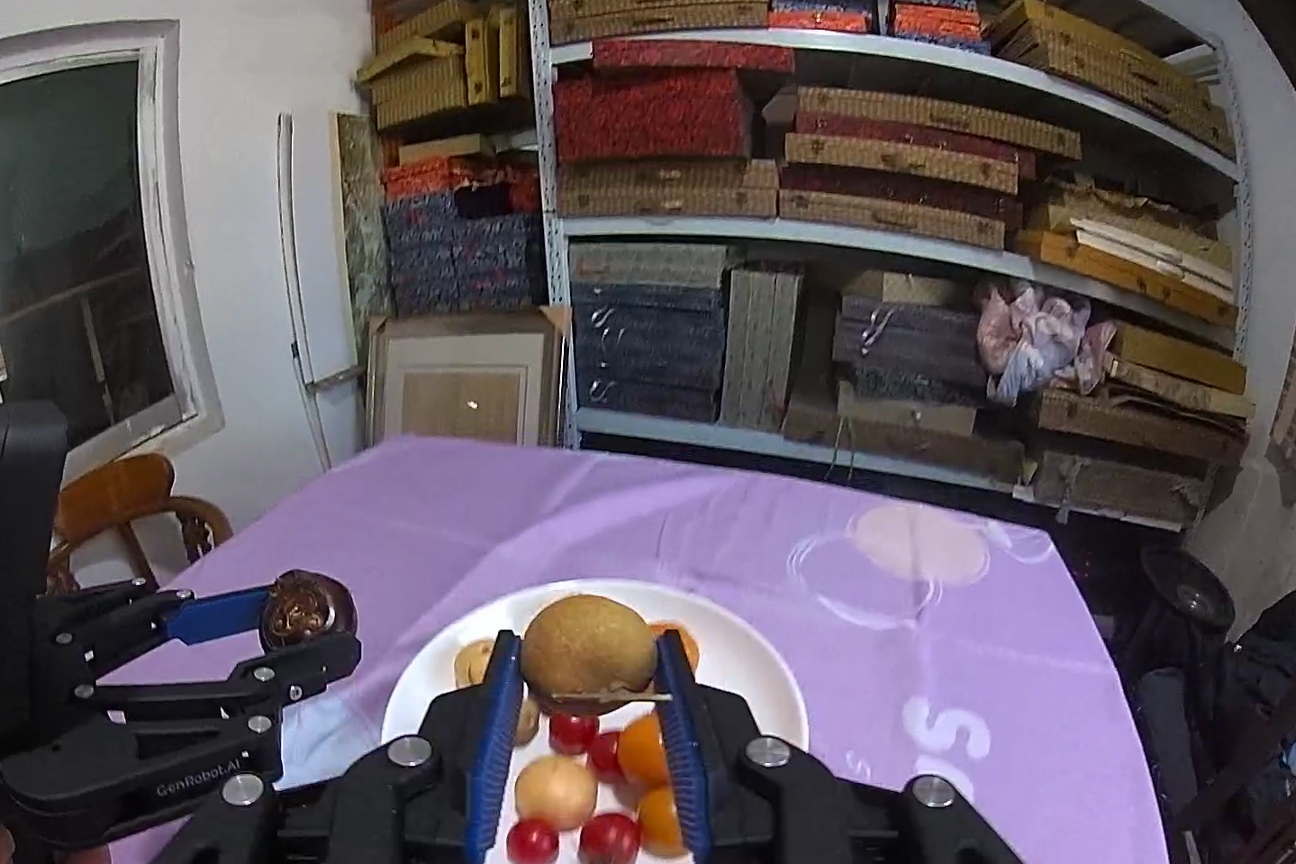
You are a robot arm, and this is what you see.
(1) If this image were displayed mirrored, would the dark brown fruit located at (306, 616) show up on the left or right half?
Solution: right
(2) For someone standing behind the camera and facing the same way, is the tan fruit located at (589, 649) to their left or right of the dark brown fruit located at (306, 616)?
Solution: right
